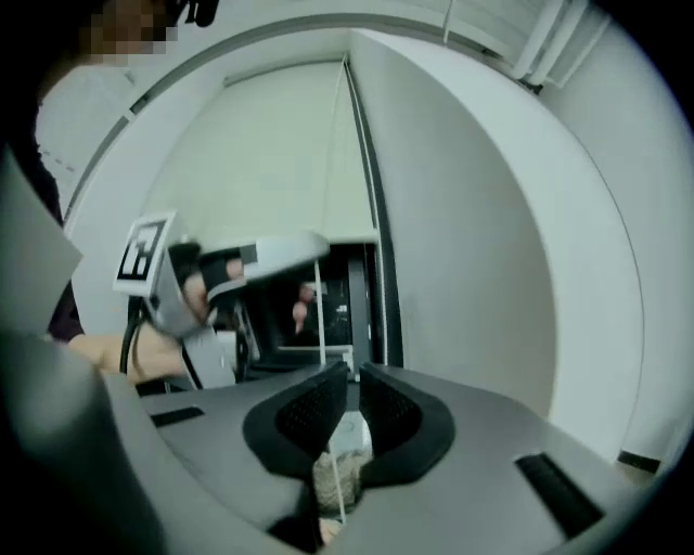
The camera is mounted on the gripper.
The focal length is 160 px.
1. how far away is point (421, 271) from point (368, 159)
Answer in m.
0.289 meters
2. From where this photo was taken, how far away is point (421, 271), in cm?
21.9 centimeters
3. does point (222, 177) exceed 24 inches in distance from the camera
no
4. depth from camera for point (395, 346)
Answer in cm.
27.2 centimeters
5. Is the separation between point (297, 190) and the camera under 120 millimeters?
no
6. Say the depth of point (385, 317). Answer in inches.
10.9 inches
